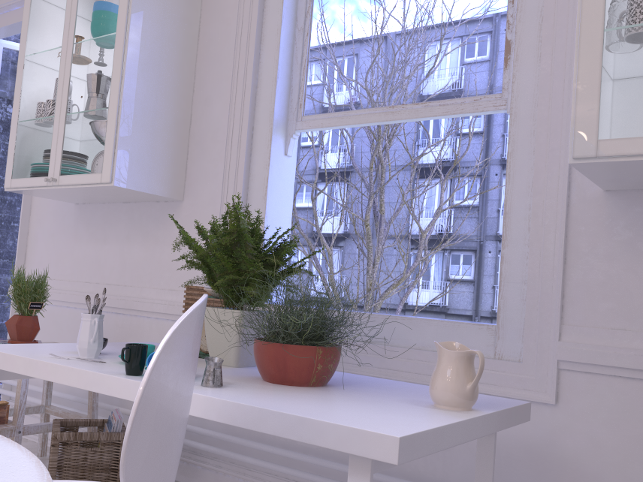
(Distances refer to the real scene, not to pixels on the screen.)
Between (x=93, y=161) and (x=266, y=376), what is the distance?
1.50 m

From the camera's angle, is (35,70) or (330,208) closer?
(35,70)

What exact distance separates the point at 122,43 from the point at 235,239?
1.24 m

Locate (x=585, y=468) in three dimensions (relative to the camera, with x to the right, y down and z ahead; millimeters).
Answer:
(768, 661, 1930)

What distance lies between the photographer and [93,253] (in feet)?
11.0

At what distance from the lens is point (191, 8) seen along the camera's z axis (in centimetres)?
305

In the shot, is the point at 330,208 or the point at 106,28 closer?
the point at 106,28

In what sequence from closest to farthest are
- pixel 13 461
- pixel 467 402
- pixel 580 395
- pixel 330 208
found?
pixel 13 461
pixel 467 402
pixel 580 395
pixel 330 208

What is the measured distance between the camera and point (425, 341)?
230cm

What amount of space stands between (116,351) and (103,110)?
1121 mm

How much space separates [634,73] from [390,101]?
1138mm

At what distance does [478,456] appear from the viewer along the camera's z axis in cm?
178

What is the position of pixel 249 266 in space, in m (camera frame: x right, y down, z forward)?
(-0.22, 0.08, 2.00)

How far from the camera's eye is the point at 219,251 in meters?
2.02

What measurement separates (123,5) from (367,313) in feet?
5.35

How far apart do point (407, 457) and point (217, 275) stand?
102 centimetres

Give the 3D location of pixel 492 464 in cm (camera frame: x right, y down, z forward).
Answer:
(45, 59, 176)

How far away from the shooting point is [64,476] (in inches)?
97.1

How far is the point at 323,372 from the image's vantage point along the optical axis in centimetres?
171

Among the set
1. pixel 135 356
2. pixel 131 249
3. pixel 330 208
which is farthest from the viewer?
pixel 330 208

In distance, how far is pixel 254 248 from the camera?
6.82 feet

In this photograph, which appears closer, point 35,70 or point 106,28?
point 106,28

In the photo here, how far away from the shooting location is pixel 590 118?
1.65 m
